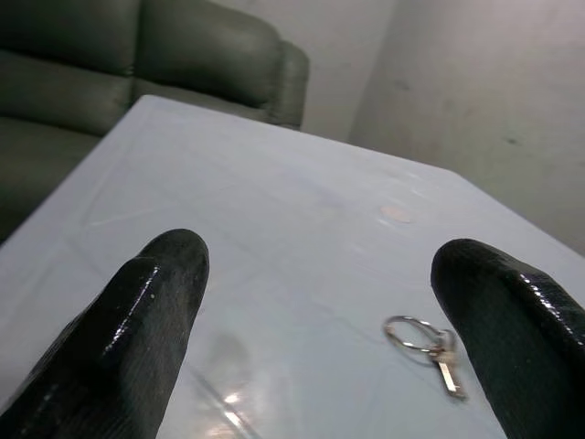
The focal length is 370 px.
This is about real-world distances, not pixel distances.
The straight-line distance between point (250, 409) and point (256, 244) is 16 cm.
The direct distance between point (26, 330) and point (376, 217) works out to 39 cm.
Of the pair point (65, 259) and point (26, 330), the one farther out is point (65, 259).
